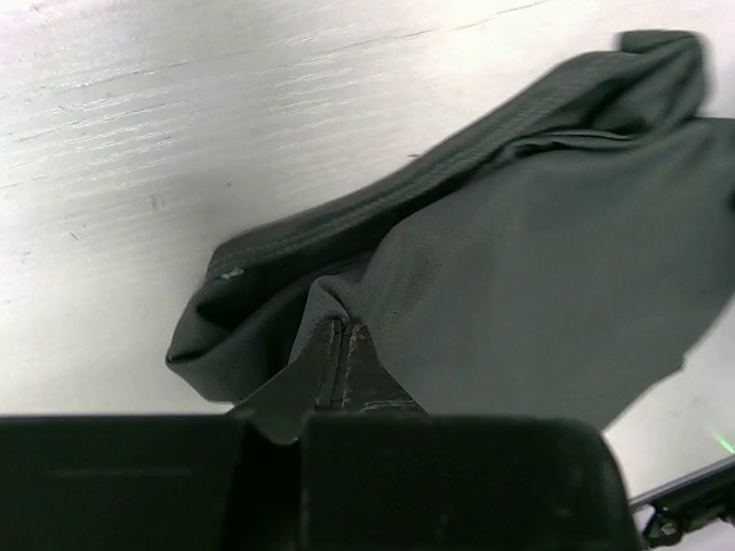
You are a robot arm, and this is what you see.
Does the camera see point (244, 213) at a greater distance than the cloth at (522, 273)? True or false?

false

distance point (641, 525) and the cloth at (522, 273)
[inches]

14.3

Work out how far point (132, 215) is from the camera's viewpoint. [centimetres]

16.0

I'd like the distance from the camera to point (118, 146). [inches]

5.8

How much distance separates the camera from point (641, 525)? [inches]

17.0

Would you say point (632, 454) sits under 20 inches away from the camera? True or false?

true

